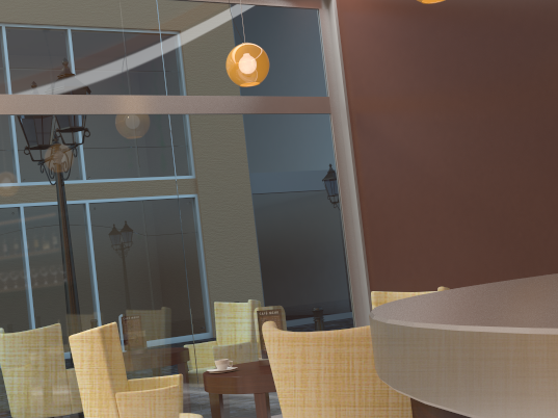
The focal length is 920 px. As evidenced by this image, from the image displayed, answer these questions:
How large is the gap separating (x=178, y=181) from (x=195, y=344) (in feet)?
4.08

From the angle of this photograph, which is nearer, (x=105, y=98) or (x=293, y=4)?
(x=105, y=98)

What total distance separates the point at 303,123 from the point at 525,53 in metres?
2.04

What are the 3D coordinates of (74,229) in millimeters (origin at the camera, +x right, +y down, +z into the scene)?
(-1457, 143, 6474)

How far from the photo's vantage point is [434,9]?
6997 mm

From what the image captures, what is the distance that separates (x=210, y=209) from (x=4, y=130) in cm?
169

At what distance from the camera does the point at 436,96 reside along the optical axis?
23.0 ft

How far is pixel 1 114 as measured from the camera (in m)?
6.28

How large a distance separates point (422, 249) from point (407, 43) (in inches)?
62.7

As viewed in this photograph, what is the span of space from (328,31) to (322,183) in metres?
1.32

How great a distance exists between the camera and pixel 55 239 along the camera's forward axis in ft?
20.9

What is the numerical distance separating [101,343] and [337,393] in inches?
77.8

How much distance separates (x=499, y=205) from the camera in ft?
21.5

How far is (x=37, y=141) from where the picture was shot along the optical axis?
6403 millimetres

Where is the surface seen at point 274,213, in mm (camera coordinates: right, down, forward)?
(-36, 39, 7445)

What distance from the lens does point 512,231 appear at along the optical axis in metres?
6.47

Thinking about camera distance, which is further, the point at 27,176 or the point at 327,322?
the point at 327,322

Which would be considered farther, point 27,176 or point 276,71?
point 276,71

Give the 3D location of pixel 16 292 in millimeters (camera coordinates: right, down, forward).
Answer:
(-1798, 572, 6179)

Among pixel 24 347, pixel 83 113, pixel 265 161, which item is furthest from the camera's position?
pixel 265 161

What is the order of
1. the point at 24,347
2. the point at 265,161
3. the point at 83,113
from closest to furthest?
1. the point at 24,347
2. the point at 83,113
3. the point at 265,161

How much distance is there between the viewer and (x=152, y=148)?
6.90 meters

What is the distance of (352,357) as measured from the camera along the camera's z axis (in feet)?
9.70
